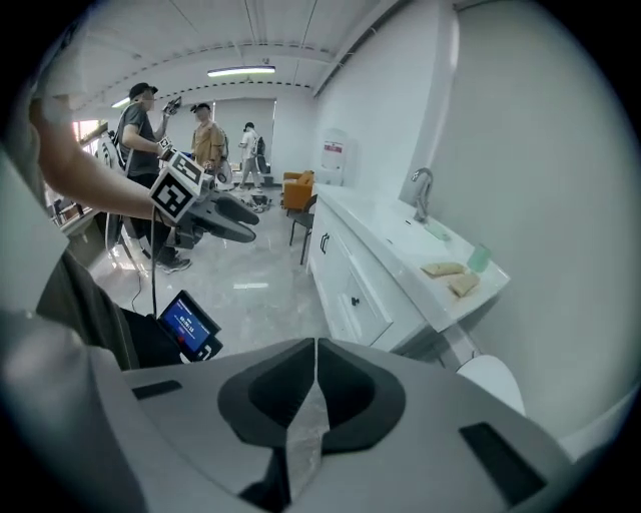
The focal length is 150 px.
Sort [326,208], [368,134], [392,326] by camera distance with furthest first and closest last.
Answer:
[368,134], [326,208], [392,326]

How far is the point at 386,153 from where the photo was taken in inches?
38.03

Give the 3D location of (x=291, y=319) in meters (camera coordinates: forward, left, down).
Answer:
(1.051, 0.187, 0.396)

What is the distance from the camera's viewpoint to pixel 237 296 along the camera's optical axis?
1.12 metres

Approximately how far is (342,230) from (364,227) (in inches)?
7.78

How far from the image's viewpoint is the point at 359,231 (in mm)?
495

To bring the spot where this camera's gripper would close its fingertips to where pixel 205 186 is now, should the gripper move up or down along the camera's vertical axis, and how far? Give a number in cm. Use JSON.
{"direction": "up", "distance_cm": 18.3}

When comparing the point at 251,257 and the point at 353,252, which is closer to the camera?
the point at 353,252

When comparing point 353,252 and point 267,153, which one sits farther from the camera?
point 267,153

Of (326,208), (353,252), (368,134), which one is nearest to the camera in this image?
(353,252)

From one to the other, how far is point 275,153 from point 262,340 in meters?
4.55

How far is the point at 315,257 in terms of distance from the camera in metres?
1.12

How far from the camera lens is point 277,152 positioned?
3587 mm

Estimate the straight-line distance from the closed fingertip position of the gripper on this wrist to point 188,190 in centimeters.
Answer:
23.3

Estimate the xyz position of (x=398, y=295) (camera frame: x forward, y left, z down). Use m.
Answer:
(0.344, -0.197, 0.076)

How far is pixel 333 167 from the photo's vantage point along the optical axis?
1.64 meters

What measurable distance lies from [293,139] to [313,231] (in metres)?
3.88

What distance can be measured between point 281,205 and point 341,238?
2.55 m

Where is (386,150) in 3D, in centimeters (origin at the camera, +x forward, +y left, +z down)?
(96.1, -53.1, -88.4)

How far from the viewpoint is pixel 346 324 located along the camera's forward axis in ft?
2.08

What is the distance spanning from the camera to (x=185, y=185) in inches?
5.93

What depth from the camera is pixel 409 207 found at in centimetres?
81.1

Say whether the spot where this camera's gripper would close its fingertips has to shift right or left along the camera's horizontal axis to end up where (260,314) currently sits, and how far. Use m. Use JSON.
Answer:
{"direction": "left", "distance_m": 0.407}

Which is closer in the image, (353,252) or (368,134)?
(353,252)

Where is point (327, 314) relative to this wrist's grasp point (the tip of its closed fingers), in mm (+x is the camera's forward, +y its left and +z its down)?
(786, -62, 249)

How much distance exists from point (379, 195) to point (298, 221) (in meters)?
0.77

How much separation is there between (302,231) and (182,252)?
153.0 centimetres
